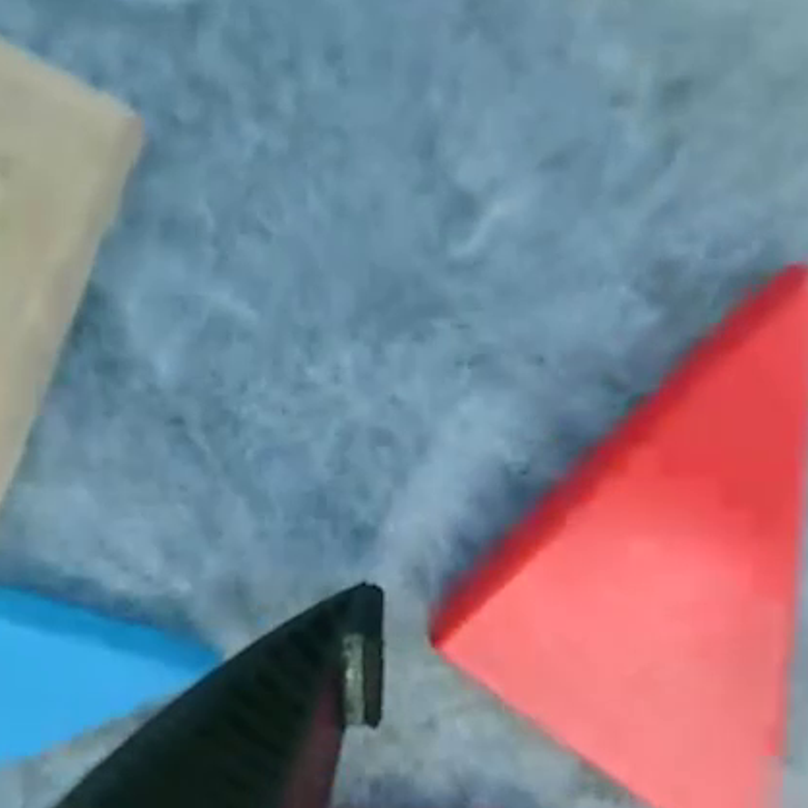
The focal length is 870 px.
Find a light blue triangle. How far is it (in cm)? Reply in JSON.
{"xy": [49, 669], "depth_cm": 12.0}
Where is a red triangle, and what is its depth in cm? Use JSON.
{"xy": [629, 619], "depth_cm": 11.4}
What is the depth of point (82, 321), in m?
0.110
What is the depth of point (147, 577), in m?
0.123
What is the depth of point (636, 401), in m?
0.112
